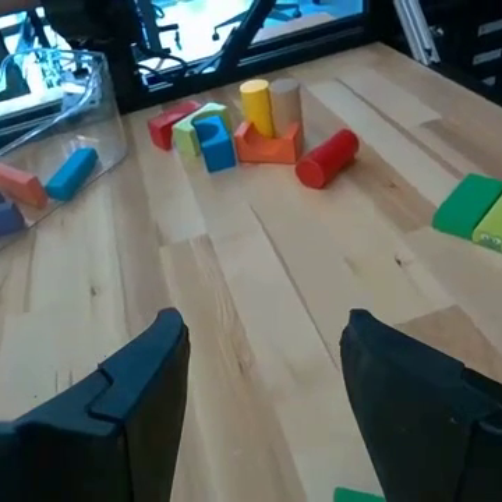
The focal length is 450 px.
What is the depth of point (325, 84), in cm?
55.5
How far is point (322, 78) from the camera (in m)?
0.570
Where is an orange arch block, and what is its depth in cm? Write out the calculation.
Position in the image: (260, 151)
Opposite edges: (234, 141), (298, 143)
Span in the image = sqrt((298 - 234)**2 + (143 - 141)**2) = 64 px
Real span ~ 6.3 cm
Depth = focal length * real span / span in the image = 450 * 6.3 / 64 = 44.3 cm
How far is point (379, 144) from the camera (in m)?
0.437
